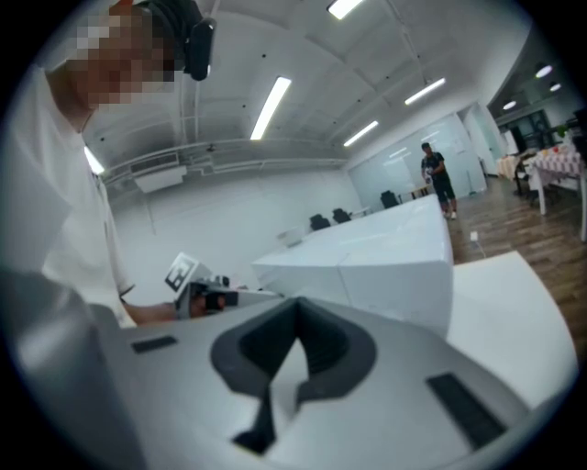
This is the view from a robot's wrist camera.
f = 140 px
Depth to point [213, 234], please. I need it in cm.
Point [213, 234] has a depth from the camera of 274.1 centimeters.

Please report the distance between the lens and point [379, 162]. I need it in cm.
The camera sees point [379, 162] at a depth of 430.5 centimeters.

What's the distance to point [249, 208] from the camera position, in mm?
The z-distance from the camera to point [249, 208] is 3256 millimeters.

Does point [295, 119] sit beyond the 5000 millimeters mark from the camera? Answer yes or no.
no

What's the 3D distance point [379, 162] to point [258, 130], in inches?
The estimated distance from point [258, 130] to point [379, 162] is 172.6 inches.

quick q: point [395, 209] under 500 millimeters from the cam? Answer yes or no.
yes

